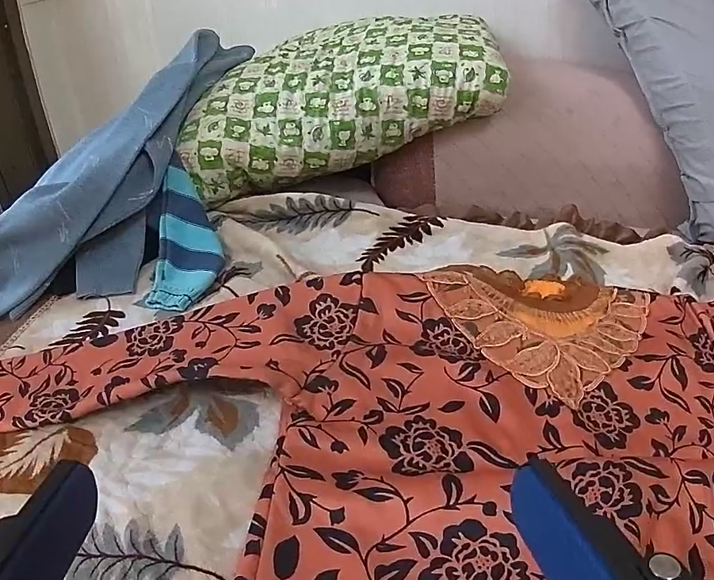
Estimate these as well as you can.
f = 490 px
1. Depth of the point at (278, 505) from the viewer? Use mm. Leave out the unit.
328
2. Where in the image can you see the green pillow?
(344, 95)
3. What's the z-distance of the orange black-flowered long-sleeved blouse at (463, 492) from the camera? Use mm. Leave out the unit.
325
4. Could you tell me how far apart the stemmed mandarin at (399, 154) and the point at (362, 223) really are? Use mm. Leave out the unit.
Not in this picture
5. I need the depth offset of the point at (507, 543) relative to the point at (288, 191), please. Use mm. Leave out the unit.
-475
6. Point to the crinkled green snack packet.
Can't see any crinkled green snack packet
